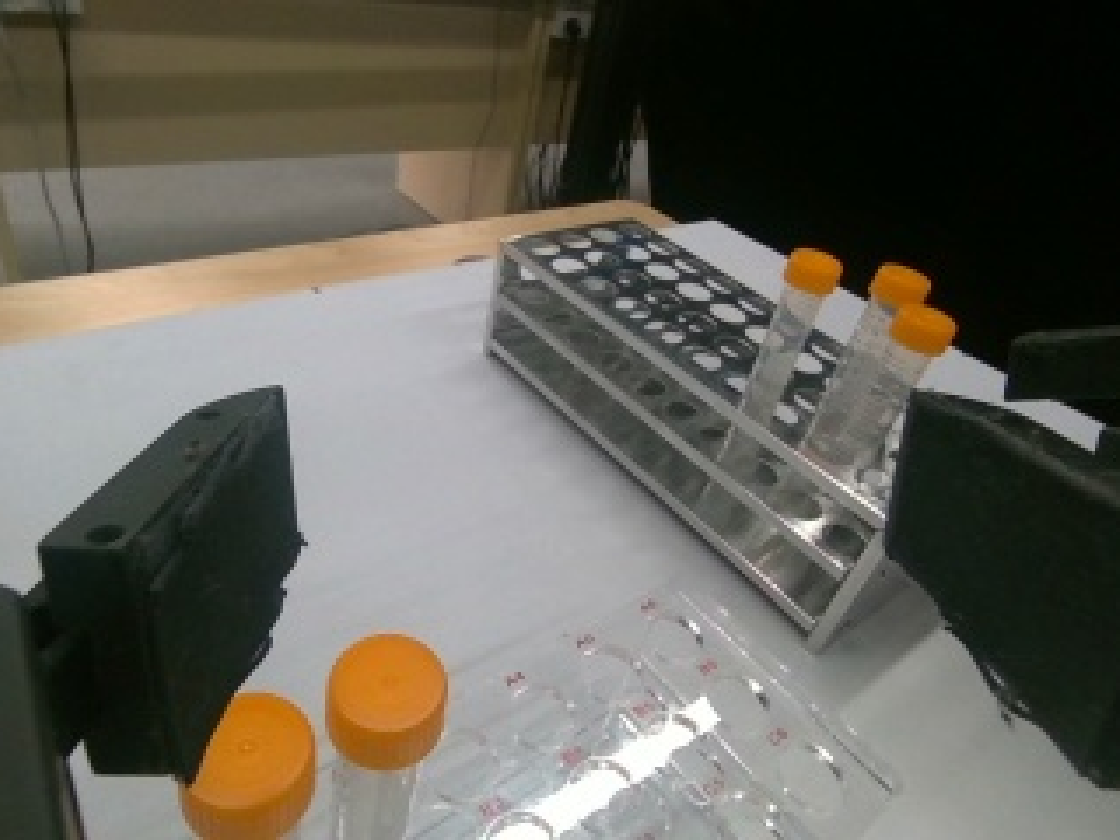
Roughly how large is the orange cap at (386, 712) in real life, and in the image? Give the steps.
True span ≈ 2.2 cm
Edge pixels: (386, 635), (386, 768)
Span in the image = 768 - 635 = 133 px
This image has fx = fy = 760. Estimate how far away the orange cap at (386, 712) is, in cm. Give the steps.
Distance = focal length × true span / span in the image = 760 × 2.2 / 133 = 12.6 cm
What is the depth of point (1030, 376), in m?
0.248
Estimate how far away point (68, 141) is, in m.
1.360
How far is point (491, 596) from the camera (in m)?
0.306
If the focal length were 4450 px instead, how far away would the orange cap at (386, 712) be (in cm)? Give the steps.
Distance = focal length × true span / span in the image = 4450 × 2.2 / 133 = 73.6 cm
